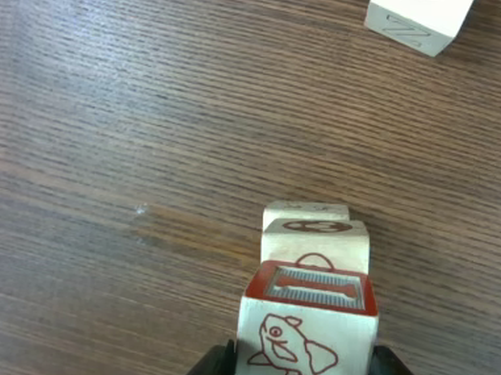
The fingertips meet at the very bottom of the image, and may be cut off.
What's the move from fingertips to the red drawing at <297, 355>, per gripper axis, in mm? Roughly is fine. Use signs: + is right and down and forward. (+0, -5, -3)
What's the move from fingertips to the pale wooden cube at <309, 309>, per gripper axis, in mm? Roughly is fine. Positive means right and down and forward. (+2, -15, +0)
